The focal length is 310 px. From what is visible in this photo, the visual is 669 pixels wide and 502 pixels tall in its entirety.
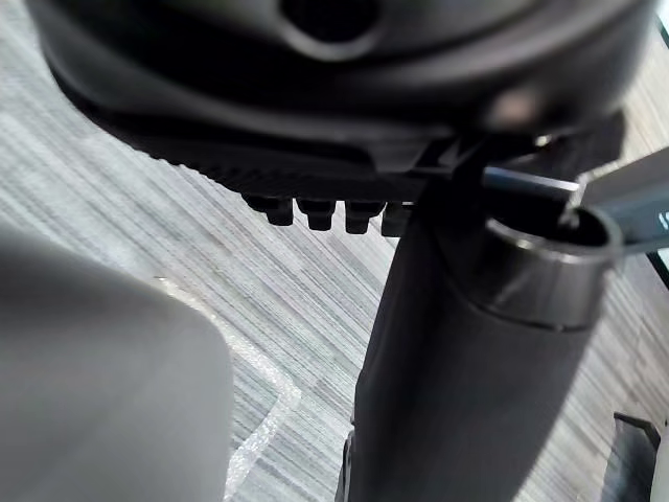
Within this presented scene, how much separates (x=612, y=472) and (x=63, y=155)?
172.0 cm

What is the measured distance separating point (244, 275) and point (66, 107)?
1.261ft

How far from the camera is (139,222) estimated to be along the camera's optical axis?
0.51 meters

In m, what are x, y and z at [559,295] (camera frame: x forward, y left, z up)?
(0.042, -0.028, -0.004)

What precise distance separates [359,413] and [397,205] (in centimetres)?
5.2

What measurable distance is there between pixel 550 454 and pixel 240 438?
0.90m

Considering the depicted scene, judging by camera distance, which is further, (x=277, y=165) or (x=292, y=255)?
(x=292, y=255)

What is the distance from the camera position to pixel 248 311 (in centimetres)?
57.4

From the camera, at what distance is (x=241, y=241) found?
587mm

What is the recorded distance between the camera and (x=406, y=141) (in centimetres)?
4.4

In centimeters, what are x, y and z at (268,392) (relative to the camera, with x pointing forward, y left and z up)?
(57.2, 15.0, -23.1)

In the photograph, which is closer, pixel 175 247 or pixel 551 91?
pixel 551 91

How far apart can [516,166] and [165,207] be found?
60.2 cm

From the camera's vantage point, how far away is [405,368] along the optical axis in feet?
0.17

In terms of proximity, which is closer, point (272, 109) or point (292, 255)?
point (272, 109)

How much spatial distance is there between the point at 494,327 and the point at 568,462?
4.120 ft

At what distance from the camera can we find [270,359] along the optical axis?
0.58 metres

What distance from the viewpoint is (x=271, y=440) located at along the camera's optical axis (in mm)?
564

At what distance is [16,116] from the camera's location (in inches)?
17.78

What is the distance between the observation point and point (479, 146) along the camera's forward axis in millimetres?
44

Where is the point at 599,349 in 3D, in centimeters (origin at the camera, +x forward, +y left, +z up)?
(114.1, -92.1, -30.2)
